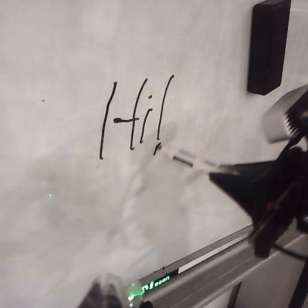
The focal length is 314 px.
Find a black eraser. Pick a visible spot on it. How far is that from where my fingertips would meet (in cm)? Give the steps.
Where the fingertips would meet: at (101, 293), depth ≈ 9.5 cm
Black eraser: at (268, 45), depth ≈ 41.9 cm
Ahead = object depth − fingertip depth = 41.9 − 9.5 = 32.4 cm
Right of the fingertips ≈ 19.0 cm
Down from the fingertips ≈ -19.9 cm
Straight-line distance = √(ahead² + right² + down²) = √(32.4² + 19.0² + (-19.9)²) = 42.5 cm
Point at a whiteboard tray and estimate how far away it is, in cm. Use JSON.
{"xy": [216, 274], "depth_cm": 59.6}
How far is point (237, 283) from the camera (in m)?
0.589
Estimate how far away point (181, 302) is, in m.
0.521
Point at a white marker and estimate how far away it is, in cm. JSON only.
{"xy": [192, 162], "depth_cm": 37.1}
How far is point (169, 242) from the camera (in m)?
0.514
